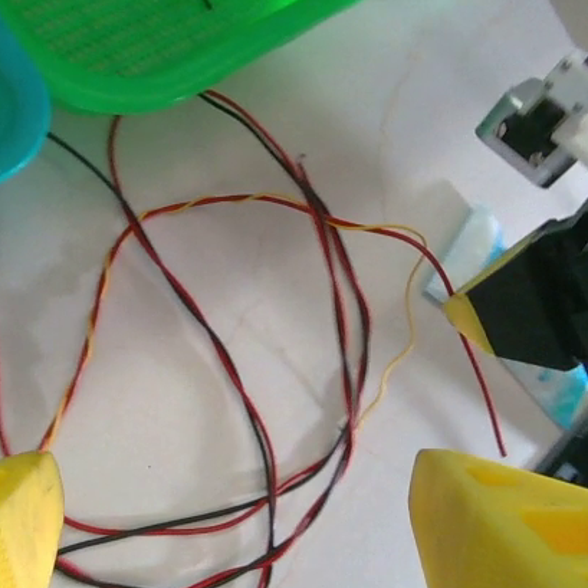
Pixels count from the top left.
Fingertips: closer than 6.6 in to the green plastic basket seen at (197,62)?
no

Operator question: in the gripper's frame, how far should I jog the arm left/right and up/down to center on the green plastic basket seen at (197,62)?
0.7 in to the left, then 1.7 in up

